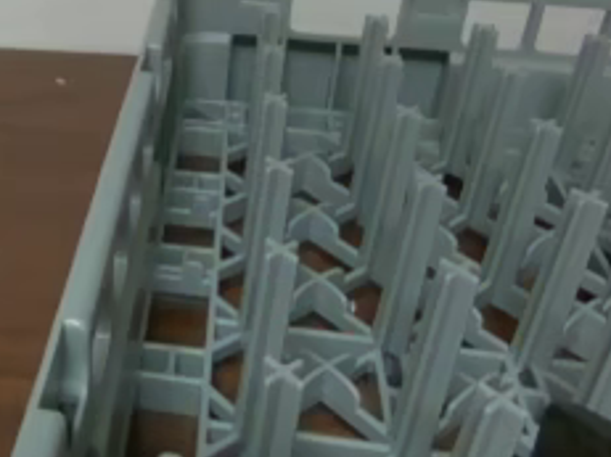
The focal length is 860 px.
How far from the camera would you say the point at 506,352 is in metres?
0.382

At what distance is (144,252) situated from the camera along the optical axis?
1.086 feet

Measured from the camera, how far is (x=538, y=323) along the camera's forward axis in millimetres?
369

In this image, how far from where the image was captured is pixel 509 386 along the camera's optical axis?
1.189 feet

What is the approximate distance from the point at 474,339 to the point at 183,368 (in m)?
0.130

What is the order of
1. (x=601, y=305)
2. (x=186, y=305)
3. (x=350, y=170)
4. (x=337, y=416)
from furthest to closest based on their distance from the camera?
1. (x=350, y=170)
2. (x=601, y=305)
3. (x=186, y=305)
4. (x=337, y=416)

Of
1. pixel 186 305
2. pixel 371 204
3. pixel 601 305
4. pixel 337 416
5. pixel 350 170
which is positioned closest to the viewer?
pixel 337 416

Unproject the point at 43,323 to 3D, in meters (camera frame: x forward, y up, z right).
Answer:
(0.354, -0.041, -0.110)

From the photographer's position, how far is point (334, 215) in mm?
444

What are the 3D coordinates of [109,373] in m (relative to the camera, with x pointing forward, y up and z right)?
(0.254, -0.044, -0.058)

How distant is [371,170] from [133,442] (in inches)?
7.93

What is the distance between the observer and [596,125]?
46.8 cm

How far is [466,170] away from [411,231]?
151mm

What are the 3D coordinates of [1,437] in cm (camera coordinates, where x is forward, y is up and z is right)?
(30.2, -7.7, -11.0)

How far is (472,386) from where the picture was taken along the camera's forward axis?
1.116ft

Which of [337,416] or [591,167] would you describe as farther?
[591,167]

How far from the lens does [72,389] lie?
20.9 cm

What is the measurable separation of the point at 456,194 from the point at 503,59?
0.271 feet

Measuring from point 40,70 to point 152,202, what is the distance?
242 mm

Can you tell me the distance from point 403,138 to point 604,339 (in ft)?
0.431

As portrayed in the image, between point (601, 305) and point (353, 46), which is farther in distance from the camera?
point (353, 46)

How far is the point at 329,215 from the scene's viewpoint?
1.434ft

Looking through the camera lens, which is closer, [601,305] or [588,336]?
[588,336]
